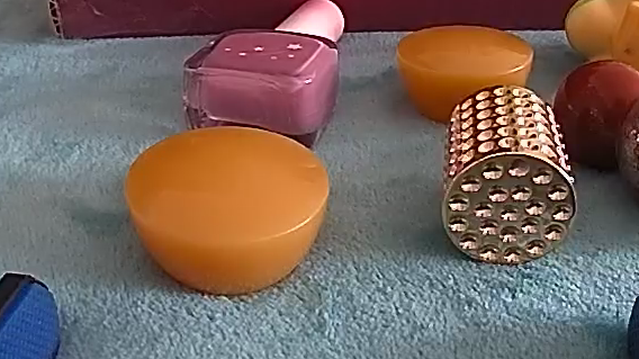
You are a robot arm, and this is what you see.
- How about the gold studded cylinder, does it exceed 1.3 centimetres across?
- yes
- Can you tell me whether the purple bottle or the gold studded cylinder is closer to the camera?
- The gold studded cylinder is nearer.
